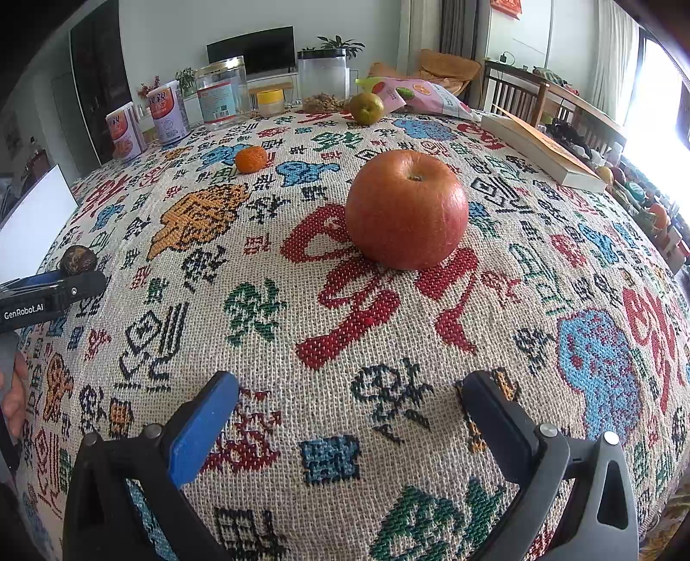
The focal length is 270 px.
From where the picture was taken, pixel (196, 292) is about 0.14 meters away.
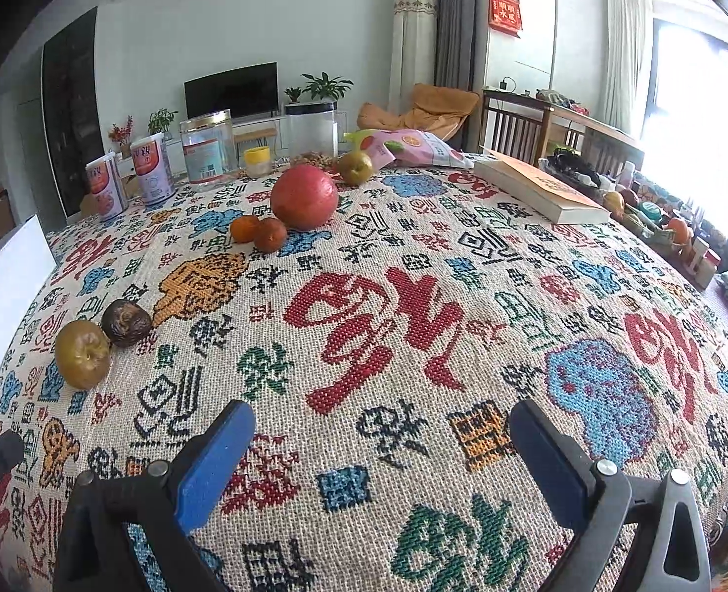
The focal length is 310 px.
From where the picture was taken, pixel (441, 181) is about 0.42 meters away.
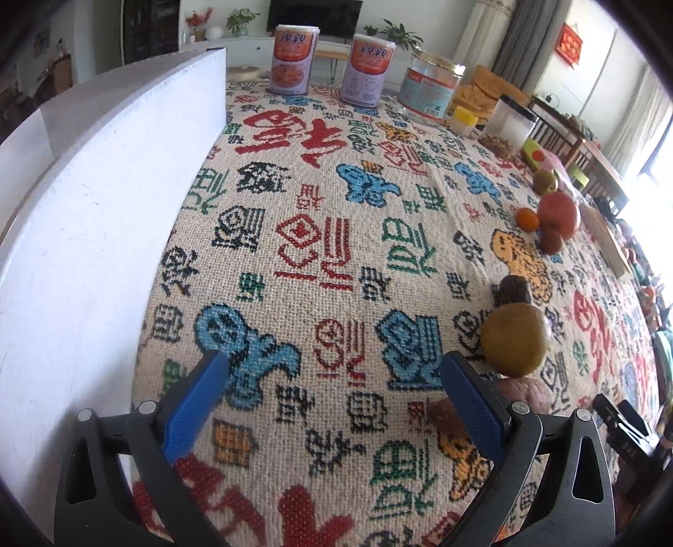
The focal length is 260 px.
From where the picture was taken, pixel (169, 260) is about 0.14 meters away.
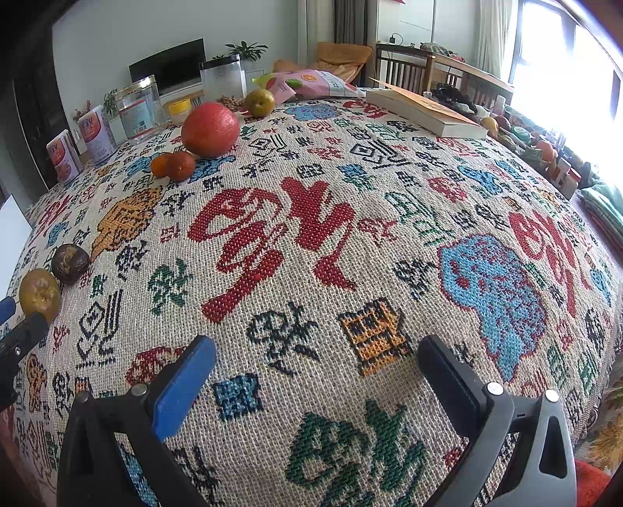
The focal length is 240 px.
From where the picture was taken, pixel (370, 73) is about 1.68 meters away.
